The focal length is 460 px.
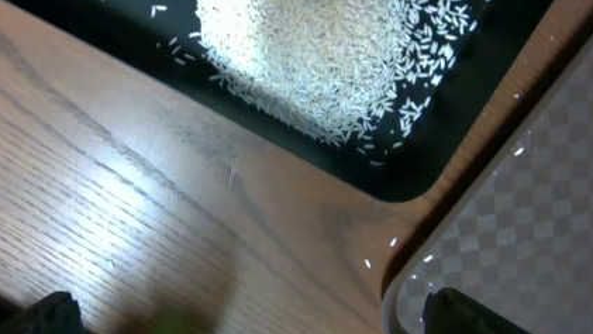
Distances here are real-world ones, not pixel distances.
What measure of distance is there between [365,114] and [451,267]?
12.1 centimetres

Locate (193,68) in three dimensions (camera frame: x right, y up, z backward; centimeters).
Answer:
(-6.0, 5.7, -26.0)

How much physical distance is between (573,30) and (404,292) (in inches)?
7.61

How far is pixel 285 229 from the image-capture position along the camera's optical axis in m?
0.30

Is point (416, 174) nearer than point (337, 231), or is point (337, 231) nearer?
point (416, 174)

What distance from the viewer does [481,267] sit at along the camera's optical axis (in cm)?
32.0

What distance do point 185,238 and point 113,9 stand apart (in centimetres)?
14.6

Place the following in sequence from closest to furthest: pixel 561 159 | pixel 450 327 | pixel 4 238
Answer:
pixel 450 327, pixel 4 238, pixel 561 159

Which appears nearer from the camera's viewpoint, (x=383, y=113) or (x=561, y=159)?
(x=383, y=113)

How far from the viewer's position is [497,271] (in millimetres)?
323

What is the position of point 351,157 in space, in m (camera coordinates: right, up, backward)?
(0.033, 0.006, -0.287)

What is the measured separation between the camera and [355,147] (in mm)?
287

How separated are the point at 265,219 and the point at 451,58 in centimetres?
14.9

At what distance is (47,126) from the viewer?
26.0 cm

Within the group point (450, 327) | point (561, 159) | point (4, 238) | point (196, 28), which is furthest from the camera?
point (561, 159)

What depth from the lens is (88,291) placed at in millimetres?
291

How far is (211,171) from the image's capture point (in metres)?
0.28

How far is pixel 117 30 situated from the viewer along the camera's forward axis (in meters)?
0.25

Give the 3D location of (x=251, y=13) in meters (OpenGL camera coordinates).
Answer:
(-0.026, 0.087, -0.254)

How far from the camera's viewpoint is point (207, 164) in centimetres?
28.0

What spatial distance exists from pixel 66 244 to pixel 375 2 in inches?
9.46

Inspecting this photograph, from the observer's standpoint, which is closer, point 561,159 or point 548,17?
point 548,17

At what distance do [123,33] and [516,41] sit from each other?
213mm
